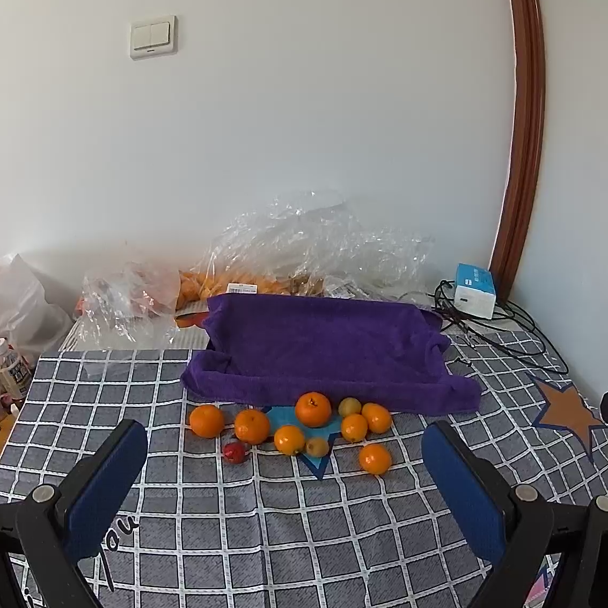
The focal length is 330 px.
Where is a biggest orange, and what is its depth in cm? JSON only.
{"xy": [314, 409], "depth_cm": 36.0}
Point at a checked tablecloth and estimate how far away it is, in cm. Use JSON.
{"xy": [291, 546], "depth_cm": 25.0}
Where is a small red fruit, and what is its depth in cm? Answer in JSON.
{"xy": [234, 452], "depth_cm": 32.3}
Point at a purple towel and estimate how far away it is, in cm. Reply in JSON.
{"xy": [323, 348], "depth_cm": 48.9}
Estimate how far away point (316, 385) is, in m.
0.384
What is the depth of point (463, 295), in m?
0.586
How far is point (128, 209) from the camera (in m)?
0.572
